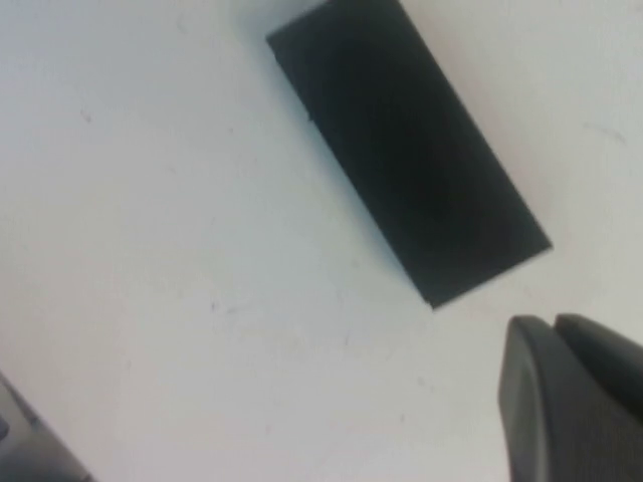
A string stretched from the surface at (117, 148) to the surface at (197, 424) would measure 166 millimeters.
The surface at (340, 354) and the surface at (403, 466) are 69 millimeters apart.
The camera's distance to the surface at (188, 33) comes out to 353 millimeters.
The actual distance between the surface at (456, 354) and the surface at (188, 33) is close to 237 millimeters.
